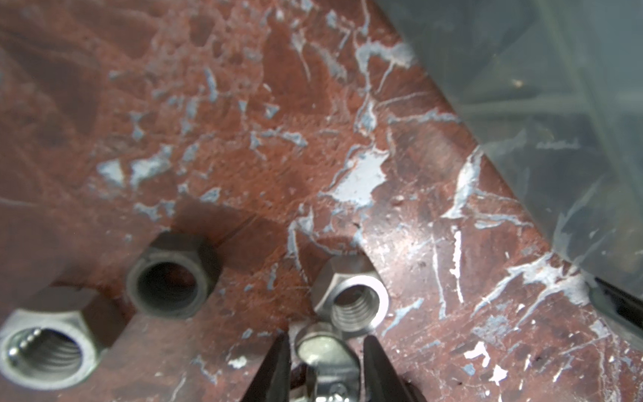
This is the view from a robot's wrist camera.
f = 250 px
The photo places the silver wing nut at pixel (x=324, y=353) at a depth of 8.0 centimeters.
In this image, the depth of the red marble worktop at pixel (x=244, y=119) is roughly 7.3 centimeters.
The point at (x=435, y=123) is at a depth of 8.2 centimeters.
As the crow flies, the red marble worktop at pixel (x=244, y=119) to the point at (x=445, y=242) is 8.2 centimeters.
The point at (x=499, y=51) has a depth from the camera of 4.6 centimeters.
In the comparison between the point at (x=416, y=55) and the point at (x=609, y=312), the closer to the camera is the point at (x=416, y=55).
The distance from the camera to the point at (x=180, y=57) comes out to 6.7 centimeters.
